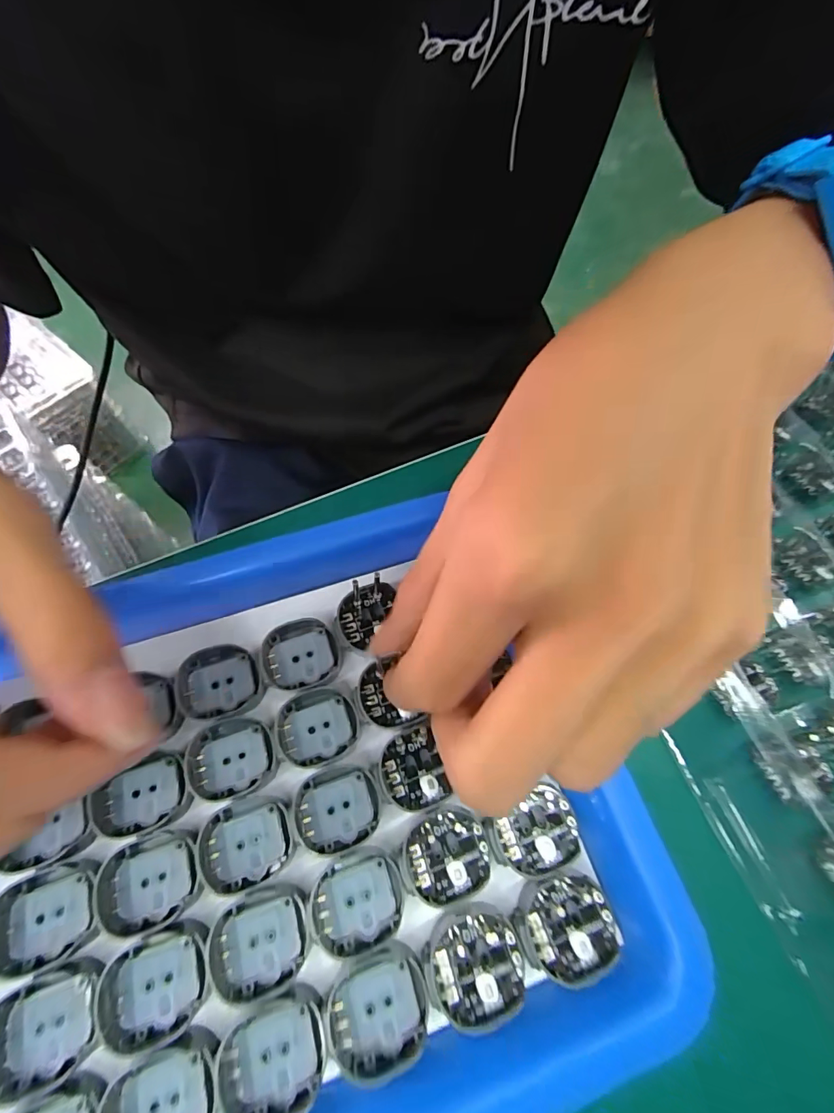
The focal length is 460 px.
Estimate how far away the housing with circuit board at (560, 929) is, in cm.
13.7
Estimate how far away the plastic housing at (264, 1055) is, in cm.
12.5
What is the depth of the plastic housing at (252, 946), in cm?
13.8
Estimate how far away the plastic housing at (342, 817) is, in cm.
15.4
